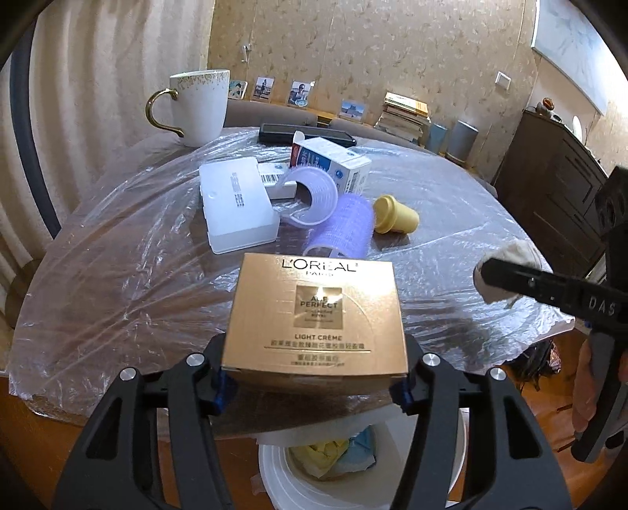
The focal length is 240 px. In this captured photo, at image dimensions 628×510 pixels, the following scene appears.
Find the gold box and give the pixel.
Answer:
(315,314)

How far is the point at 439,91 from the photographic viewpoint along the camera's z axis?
937 mm

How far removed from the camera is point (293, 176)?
16.8 centimetres

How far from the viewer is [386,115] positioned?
103.8cm

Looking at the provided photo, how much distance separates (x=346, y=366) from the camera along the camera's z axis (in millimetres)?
72

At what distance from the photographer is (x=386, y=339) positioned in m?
0.079

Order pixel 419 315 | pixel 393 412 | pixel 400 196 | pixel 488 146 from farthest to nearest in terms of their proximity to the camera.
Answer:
pixel 488 146 > pixel 400 196 > pixel 419 315 > pixel 393 412

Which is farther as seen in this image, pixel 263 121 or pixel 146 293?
pixel 263 121

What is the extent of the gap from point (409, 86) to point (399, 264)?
4.280 feet

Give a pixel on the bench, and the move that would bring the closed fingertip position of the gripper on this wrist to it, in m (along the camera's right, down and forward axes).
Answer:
(118,275), offset (-0.144, -0.022, 0.007)

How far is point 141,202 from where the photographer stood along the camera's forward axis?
0.195 meters

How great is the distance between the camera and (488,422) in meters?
0.046

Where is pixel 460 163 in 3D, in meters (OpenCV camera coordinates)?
(0.825, -0.526, 1.086)

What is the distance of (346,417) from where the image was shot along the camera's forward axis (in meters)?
0.108

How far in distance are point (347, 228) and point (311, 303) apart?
0.079 m

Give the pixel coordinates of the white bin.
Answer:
[275, 467]

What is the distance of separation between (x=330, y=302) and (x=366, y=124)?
53.43 inches

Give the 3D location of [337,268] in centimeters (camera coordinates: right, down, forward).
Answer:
(1.0, 0.4, 9.7)

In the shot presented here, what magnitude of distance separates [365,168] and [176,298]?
8.02 inches

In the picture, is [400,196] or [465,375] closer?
[465,375]
